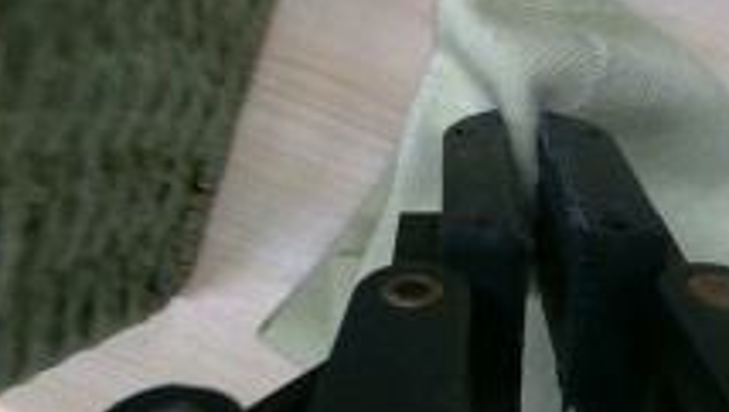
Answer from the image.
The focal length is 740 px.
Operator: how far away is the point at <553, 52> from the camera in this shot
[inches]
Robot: The camera is 5.0 inches from the point at <553, 52>.
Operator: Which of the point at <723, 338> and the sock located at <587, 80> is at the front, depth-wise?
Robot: I'd say the point at <723, 338>.
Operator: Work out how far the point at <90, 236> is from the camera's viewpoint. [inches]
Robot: It's roughly 5.6 inches from the lens.
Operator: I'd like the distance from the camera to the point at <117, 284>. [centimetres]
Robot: The point at <117, 284> sits about 16.0 centimetres away.
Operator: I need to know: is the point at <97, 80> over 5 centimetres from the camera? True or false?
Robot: true
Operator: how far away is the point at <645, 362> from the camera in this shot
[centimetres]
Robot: I'd say 7.8 centimetres.
